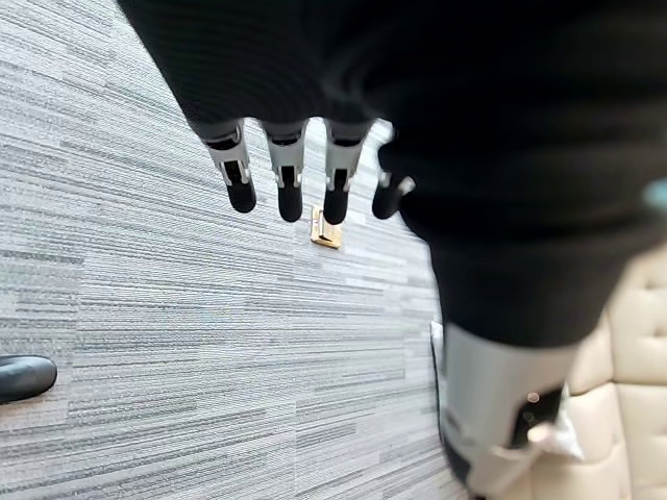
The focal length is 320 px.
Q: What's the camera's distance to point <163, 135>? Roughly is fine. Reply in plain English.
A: Looking through the camera, point <163, 135> is about 25 inches away.
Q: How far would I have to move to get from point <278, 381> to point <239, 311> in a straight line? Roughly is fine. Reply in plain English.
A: Point <278, 381> and point <239, 311> sit about 7 inches from each other.
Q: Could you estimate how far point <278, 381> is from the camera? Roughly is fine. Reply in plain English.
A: The camera is separated from point <278, 381> by 29 inches.
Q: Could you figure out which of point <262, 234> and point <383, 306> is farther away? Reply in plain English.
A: Of the pair point <262, 234> and point <383, 306>, the one farther out is point <383, 306>.
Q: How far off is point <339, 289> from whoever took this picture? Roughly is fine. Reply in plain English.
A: From the lens, point <339, 289> is about 35 inches away.
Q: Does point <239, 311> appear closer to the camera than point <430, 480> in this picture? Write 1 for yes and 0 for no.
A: 1
